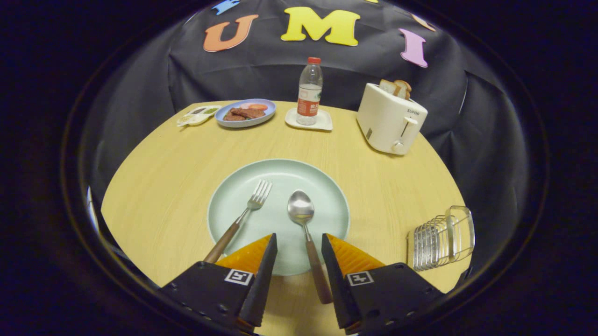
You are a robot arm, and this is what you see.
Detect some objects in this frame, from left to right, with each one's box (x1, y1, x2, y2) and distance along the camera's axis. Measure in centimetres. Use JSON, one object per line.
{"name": "metal fork", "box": [203, 180, 272, 263], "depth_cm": 23.5}
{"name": "light green plate", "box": [207, 159, 350, 276], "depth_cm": 21.1}
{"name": "blue oval plate", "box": [214, 98, 276, 128], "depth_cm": 40.9}
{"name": "brown meat", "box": [230, 108, 265, 119], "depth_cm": 40.6}
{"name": "white square dish", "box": [285, 107, 333, 131], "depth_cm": 45.0}
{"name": "metal spoon", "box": [287, 190, 332, 304], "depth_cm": 20.8}
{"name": "plastic water bottle", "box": [296, 57, 323, 126], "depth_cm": 31.0}
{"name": "white toaster", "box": [357, 84, 427, 155], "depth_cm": 28.8}
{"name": "bread slice", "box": [379, 79, 399, 95], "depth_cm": 28.6}
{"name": "bread slice", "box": [393, 80, 412, 100], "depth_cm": 26.7}

